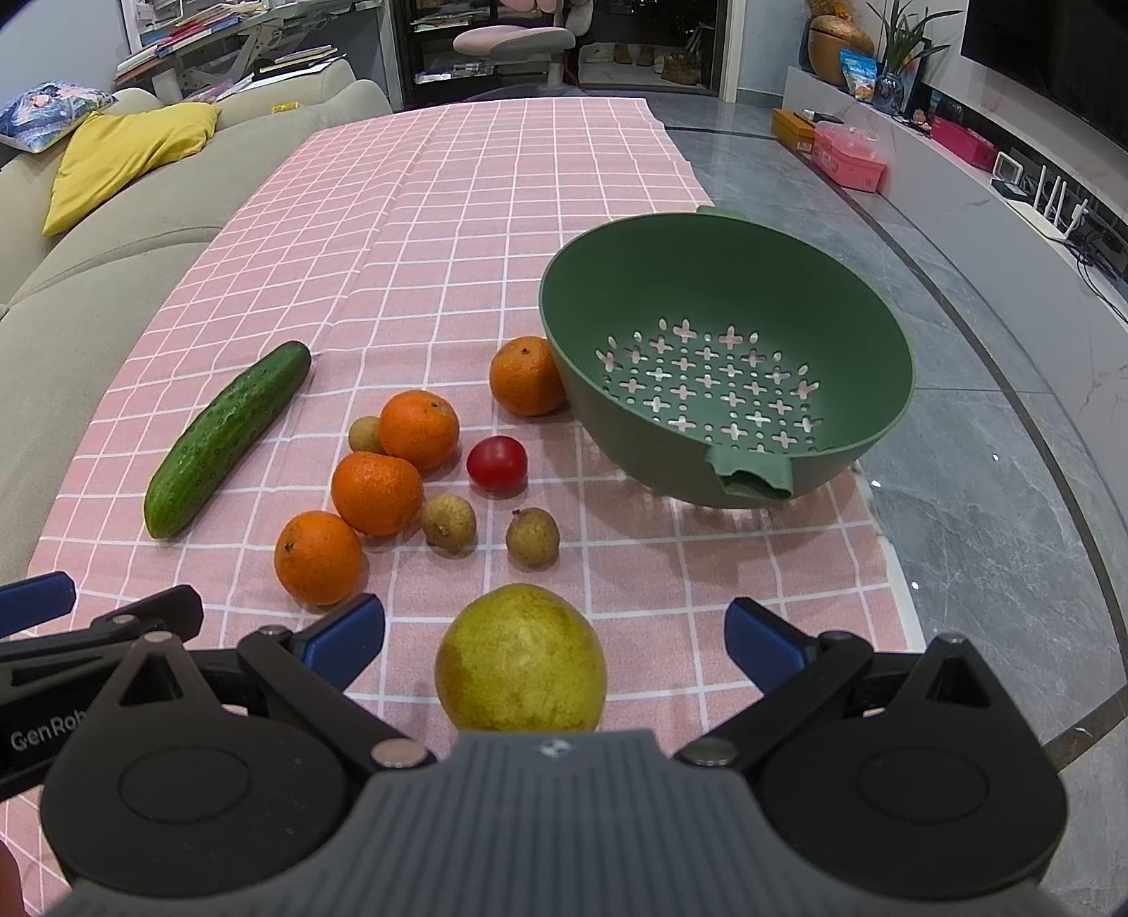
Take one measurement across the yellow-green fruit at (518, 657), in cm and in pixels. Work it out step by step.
Real span ≈ 5.8 cm
Endpoints: (436, 657), (603, 657)
Span in the image = 603 − 436 = 167 px
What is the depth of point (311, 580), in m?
0.215
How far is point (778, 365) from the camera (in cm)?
32.2
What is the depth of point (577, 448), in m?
0.291
